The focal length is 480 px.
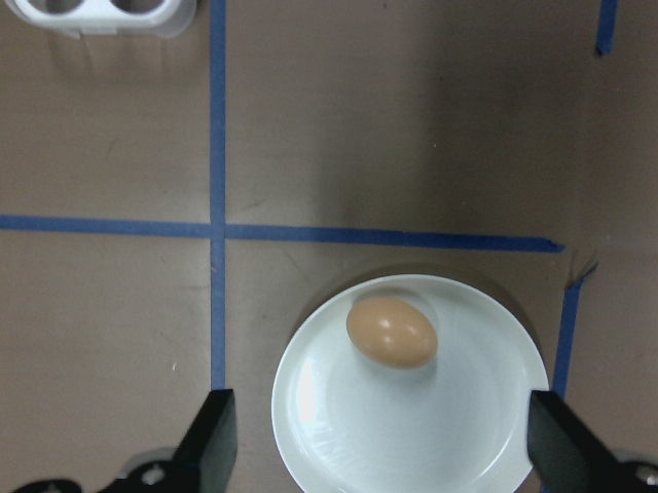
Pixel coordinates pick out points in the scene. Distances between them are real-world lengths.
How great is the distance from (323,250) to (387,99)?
0.343 feet

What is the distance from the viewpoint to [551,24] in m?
0.288

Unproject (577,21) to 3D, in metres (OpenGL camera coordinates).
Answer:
(0.148, 0.137, -0.288)

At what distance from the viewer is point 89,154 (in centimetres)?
30.8

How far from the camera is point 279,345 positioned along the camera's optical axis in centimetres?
32.8

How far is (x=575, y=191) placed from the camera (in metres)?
0.305

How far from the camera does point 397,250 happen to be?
0.315m

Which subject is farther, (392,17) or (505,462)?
(505,462)

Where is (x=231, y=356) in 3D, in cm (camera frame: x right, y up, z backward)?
(-7.0, -7.6, -33.0)

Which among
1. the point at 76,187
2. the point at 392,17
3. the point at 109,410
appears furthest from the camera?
the point at 109,410

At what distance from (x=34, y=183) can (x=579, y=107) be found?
1.159 ft

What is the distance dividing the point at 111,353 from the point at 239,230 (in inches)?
5.00

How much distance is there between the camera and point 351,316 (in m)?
0.307

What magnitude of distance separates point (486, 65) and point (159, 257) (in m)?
0.244

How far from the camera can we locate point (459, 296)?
30.5cm

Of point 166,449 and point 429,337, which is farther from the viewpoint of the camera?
point 166,449

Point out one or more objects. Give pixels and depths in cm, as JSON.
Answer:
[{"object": "plate", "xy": [339, 431], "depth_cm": 33.3}, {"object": "egg", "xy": [391, 331], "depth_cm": 28.8}]

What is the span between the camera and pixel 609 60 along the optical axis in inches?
11.46
